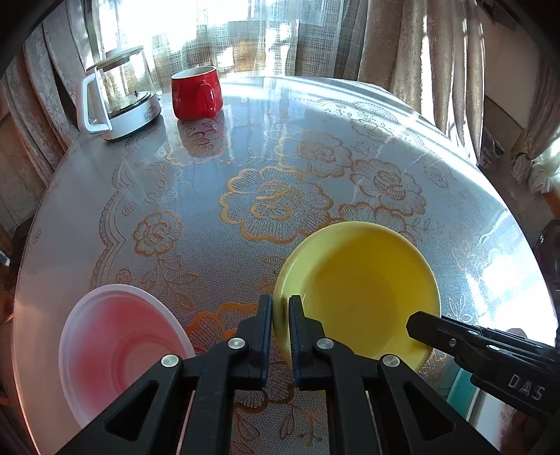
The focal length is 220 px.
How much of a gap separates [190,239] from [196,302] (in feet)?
0.199

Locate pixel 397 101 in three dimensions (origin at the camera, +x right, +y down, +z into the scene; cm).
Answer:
(36.9, -44.1, 47.7)

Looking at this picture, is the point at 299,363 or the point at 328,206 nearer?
the point at 299,363

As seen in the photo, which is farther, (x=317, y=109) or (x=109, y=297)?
(x=317, y=109)

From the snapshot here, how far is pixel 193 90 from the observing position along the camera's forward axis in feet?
0.815

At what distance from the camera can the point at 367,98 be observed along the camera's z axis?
435mm

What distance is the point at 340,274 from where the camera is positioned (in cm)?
16.0

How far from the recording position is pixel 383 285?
15.4cm

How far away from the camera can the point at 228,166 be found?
9.48 inches

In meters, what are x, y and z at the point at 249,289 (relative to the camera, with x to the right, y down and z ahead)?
(-0.022, 0.036, 0.166)

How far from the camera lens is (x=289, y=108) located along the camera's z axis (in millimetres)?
340

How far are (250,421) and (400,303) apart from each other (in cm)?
14.2

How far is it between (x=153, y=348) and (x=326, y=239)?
0.514ft

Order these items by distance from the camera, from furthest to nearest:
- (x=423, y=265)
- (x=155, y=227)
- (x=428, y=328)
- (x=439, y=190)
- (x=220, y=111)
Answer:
1. (x=220, y=111)
2. (x=439, y=190)
3. (x=155, y=227)
4. (x=423, y=265)
5. (x=428, y=328)

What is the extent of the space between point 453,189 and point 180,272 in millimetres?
412

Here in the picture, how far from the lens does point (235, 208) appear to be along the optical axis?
0.683 ft

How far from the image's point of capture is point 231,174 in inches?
9.21

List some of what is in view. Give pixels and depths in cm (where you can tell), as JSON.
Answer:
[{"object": "pink-red bowl", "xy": [116, 350], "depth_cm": 11.8}, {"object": "glass kettle", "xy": [119, 95]}, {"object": "red mug", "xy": [196, 93], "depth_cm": 25.3}, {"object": "yellow bowl", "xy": [357, 291], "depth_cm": 15.6}]
